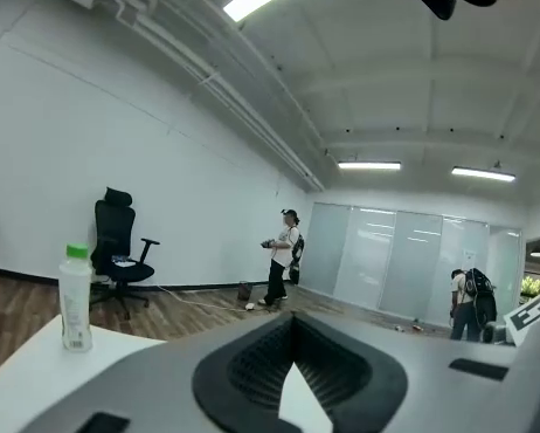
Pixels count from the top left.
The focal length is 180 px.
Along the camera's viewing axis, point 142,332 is 1210mm out.
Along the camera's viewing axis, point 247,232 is 3414mm out.
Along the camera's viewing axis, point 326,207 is 4678mm out.
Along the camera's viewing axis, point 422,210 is 3220mm out.
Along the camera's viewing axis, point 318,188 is 4718mm out.
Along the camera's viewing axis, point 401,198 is 3575mm out.
